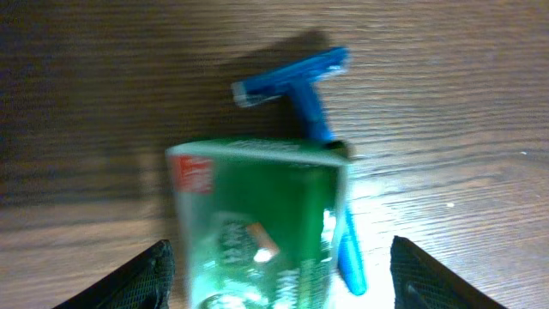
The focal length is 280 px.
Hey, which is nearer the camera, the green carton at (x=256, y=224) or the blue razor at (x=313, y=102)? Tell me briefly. Going with the green carton.
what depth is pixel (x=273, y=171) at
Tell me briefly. Close to 8.0 centimeters.
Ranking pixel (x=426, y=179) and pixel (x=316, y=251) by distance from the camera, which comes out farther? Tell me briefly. My answer is pixel (x=426, y=179).
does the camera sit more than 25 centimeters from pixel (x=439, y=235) No
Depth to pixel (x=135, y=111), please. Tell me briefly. About 10.5 centimeters.
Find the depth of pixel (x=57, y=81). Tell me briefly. Maybe 9.8 centimeters.
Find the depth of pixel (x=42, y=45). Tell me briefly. It's 9.5 centimeters away.
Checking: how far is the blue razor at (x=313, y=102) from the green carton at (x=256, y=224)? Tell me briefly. Around 4.9 centimeters.
